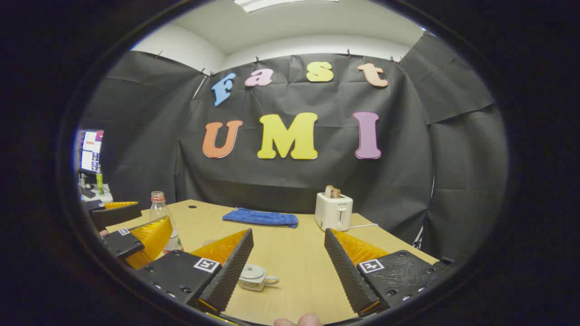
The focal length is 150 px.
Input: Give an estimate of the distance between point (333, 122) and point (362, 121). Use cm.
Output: 17.0 cm
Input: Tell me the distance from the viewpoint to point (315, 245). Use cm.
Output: 43.3 cm
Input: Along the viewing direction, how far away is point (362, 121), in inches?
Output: 27.6 in
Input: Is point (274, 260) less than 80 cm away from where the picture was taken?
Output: Yes
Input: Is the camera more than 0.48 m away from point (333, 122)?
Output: Yes
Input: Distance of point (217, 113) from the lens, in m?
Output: 0.971 m
